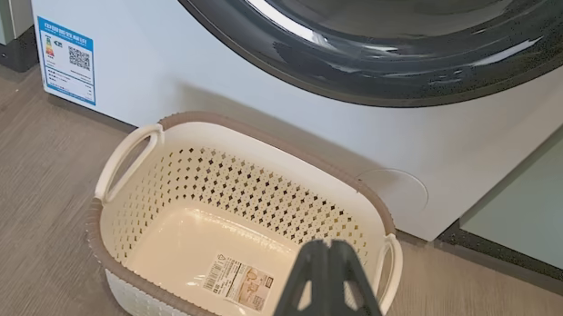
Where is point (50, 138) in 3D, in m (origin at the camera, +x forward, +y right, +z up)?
(0.629, -0.303, 0.025)

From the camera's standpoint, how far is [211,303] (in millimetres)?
530

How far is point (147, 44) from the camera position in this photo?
530 millimetres

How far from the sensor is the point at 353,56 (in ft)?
1.41

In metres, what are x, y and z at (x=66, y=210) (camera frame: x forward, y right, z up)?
(0.569, -0.258, -0.064)

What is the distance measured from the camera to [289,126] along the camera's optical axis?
0.56 meters

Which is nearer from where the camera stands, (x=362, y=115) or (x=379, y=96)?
(x=379, y=96)

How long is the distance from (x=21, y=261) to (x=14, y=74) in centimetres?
30.1

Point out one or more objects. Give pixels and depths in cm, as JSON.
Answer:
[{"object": "basket", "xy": [260, 137], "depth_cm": 53.3}, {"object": "door", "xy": [313, 38], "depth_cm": 43.2}]

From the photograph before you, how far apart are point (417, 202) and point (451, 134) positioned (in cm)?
13.1

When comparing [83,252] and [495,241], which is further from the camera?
[495,241]

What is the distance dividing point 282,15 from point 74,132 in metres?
0.37

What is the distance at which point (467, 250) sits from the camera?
2.332 feet

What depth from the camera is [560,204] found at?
1.773ft

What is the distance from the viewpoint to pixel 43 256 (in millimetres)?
524

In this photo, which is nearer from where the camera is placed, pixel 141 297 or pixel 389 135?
pixel 141 297

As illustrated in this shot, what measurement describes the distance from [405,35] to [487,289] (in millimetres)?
465

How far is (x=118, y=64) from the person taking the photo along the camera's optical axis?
0.56 m
